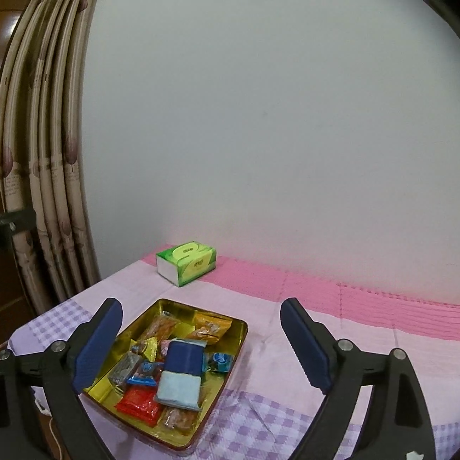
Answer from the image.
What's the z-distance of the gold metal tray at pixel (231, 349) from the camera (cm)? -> 34.5
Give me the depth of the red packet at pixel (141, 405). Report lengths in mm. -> 226
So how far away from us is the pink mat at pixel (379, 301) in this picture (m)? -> 0.411
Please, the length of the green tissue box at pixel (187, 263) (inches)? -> 6.5
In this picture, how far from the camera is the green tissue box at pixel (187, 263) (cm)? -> 52.8
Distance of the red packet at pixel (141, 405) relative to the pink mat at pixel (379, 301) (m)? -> 0.585
